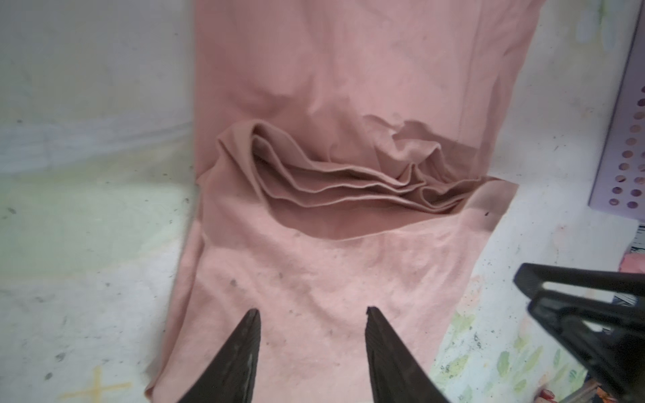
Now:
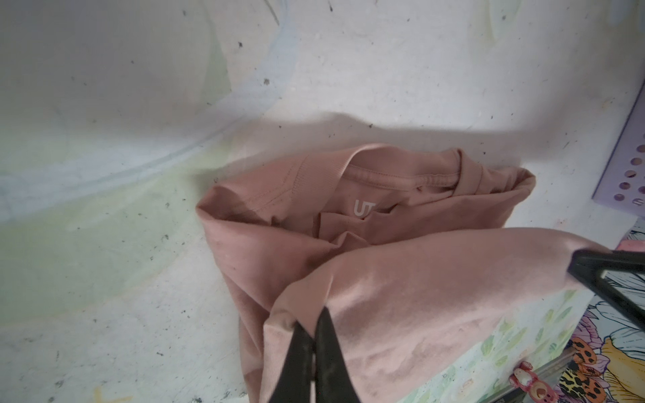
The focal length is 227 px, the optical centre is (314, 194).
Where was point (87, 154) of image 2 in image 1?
[126, 112]
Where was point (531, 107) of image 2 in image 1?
[519, 109]
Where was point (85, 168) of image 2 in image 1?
[123, 124]
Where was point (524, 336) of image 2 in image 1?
[541, 357]
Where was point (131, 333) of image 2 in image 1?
[141, 304]
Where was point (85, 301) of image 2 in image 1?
[101, 261]
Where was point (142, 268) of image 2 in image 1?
[160, 231]
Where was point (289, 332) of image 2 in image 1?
moved
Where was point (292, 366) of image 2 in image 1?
on the gripper
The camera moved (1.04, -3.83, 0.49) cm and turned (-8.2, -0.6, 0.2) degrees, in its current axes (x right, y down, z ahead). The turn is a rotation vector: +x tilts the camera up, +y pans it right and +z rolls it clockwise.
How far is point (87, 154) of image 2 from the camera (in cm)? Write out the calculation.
In image 1: (126, 112)
Lens distortion: small
Without the rotation = (126, 112) rotated by (8.2, 0.6, -0.2) degrees = (118, 75)
Shift in y = 75 − 154 = -79 px
Pixels from centre = 75 − 194 = -119 px
Depth = (focal length × move down − pixels from centre × move ahead) ÷ shift = (227 × (-3.83) − (-119) × 0.49) ÷ (-79) = (-869.41 − (-58.31)) ÷ (-79) = -811.1 ÷ (-79) = 10.3 cm
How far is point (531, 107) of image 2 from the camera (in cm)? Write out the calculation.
In image 1: (519, 109)
Lens distortion: small
Without the rotation = (519, 109) rotated by (8.2, 0.6, -0.2) degrees = (537, 68)
Shift in y = 68 − 107 = -39 px
Pixels from centre = 68 − 194 = -126 px
Depth = (focal length × move down − pixels from centre × move ahead) ÷ shift = (227 × (-3.83) − (-126) × 0.49) ÷ (-39) = (-869.41 − (-61.74)) ÷ (-39) = -807.67 ÷ (-39) = 20.7 cm
